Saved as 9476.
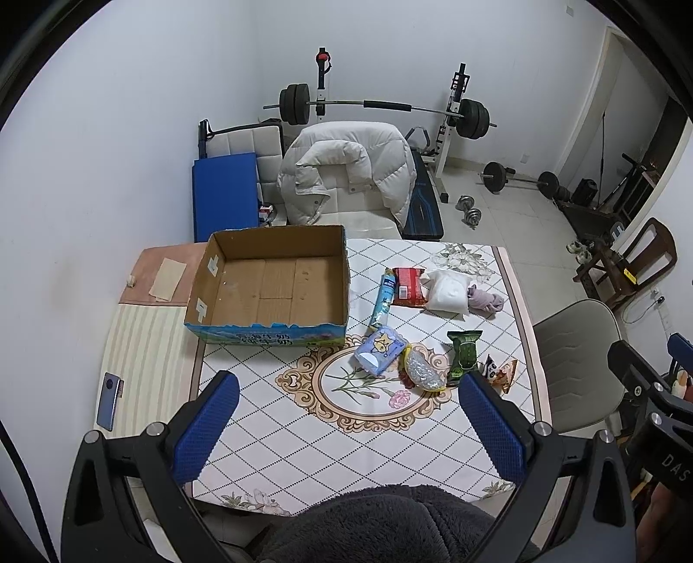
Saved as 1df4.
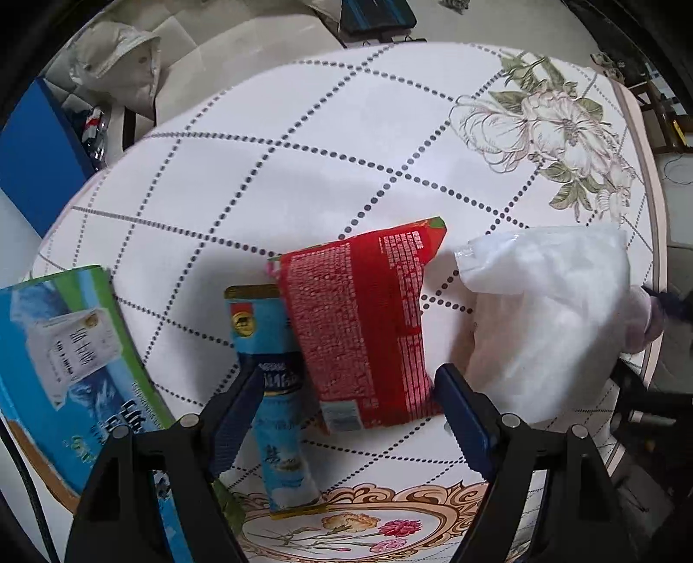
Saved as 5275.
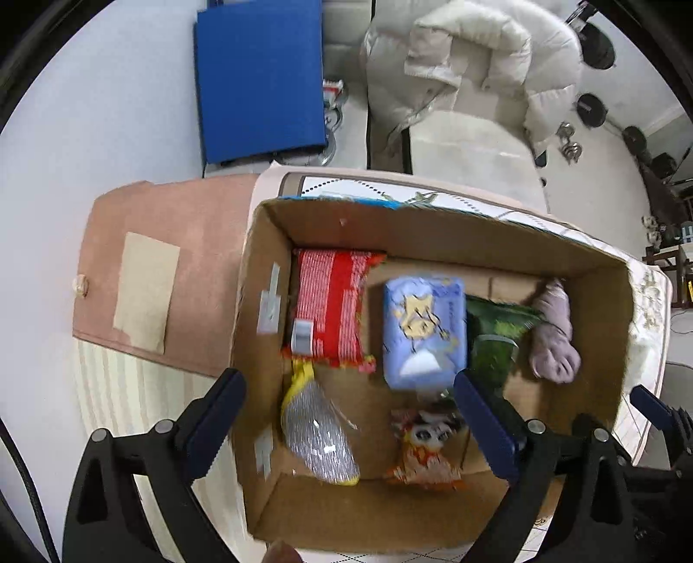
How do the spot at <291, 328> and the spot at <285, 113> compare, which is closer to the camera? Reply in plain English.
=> In the comparison between the spot at <291, 328> and the spot at <285, 113>, the closer to the camera is the spot at <291, 328>.
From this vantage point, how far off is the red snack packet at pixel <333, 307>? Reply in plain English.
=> The distance from the camera to the red snack packet at pixel <333, 307> is 210 mm.
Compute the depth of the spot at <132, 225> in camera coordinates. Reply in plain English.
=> Measured from the camera, the spot at <132, 225> is 255 mm away.
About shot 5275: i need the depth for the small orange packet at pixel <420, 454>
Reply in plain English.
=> Measured from the camera, the small orange packet at pixel <420, 454> is 198 mm away.
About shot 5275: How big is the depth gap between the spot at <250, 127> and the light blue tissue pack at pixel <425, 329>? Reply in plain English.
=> The depth of the spot at <250, 127> exceeds that of the light blue tissue pack at pixel <425, 329> by 278 mm.
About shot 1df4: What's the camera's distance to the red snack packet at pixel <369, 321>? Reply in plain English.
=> The distance between the camera and the red snack packet at pixel <369, 321> comes out to 102 mm.
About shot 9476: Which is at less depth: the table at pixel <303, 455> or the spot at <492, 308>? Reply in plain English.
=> Between the table at pixel <303, 455> and the spot at <492, 308>, the lens is nearest to the table at pixel <303, 455>.
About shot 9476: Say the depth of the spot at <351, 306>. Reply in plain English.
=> The z-distance from the camera to the spot at <351, 306> is 623 mm.
